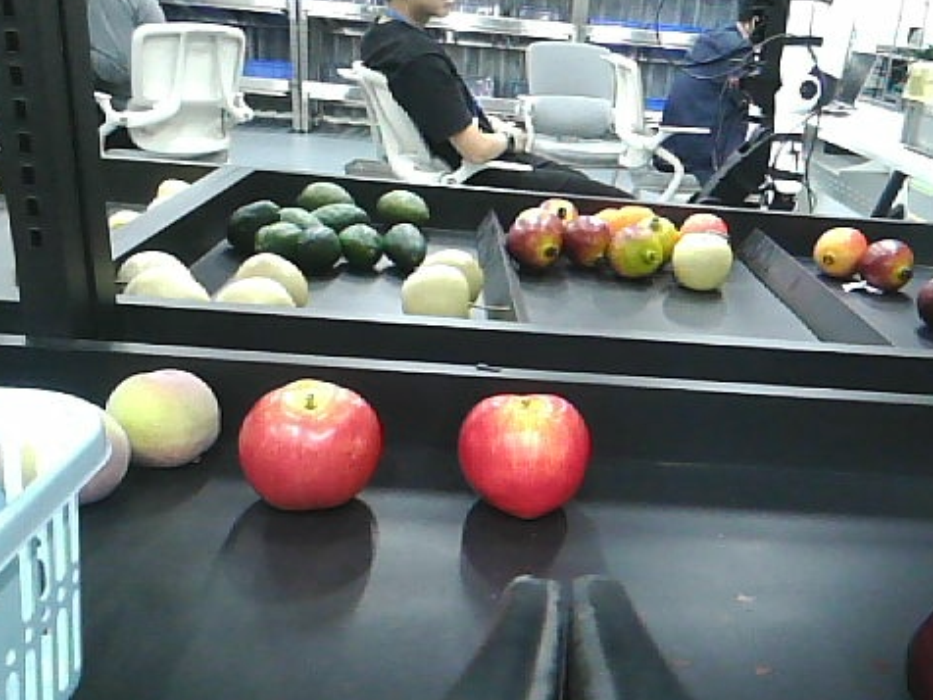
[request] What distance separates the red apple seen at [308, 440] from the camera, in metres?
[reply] 0.678 m
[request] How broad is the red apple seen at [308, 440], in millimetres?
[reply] 98 mm
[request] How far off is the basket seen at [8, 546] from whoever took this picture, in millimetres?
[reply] 382 mm
